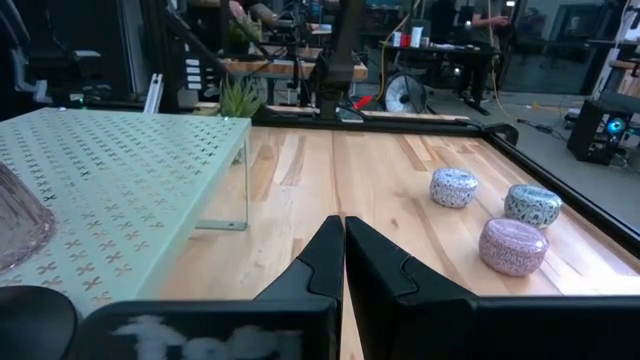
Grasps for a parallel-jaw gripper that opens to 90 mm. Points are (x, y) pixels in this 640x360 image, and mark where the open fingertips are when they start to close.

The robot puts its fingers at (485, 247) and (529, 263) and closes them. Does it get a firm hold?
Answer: No

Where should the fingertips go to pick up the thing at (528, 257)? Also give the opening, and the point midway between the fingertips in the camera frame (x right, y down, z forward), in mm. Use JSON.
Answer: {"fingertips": [[468, 239], [550, 272]], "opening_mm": 82, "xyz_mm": [207, 85, 354]}

